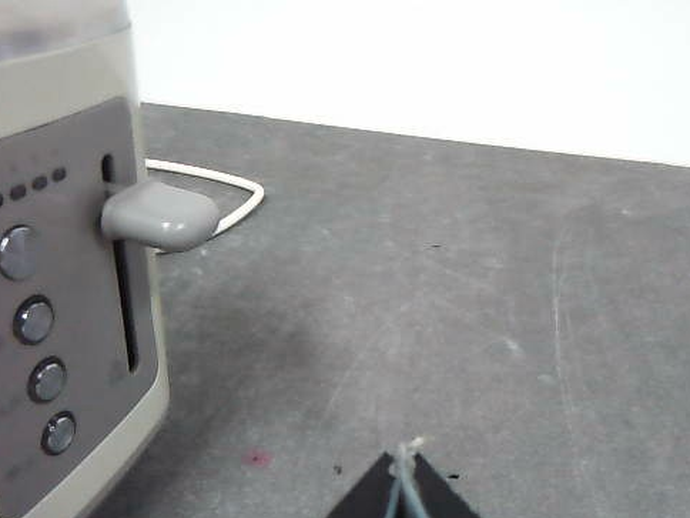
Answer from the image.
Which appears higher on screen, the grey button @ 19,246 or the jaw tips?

In the picture, the grey button @ 19,246 appears higher than the jaw tips.

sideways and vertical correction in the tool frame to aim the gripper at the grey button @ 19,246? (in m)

It's 0.102 m left and 0.035 m up in the gripper's frame.

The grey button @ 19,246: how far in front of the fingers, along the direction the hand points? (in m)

About 0.050 m along the axis.

